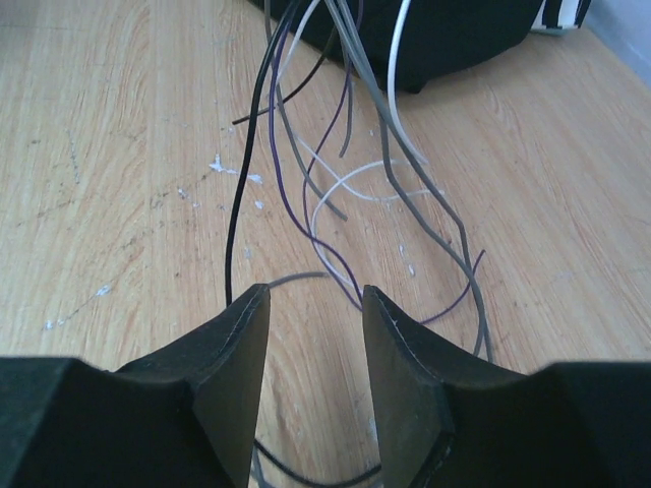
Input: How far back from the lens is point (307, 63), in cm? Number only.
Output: 38
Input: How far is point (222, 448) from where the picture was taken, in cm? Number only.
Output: 7
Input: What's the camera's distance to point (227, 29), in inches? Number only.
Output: 15
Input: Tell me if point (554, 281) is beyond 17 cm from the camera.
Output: yes
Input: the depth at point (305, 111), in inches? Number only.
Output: 13
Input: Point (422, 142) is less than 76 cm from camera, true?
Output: yes
